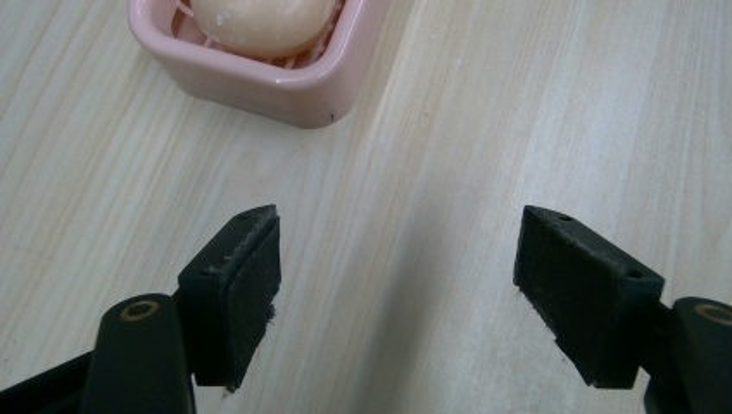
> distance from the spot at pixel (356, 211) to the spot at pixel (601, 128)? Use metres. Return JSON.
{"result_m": 0.108}
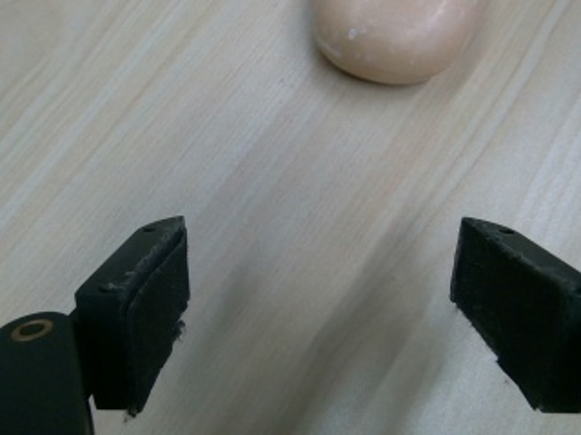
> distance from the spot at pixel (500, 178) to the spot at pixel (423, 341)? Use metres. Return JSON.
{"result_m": 0.061}
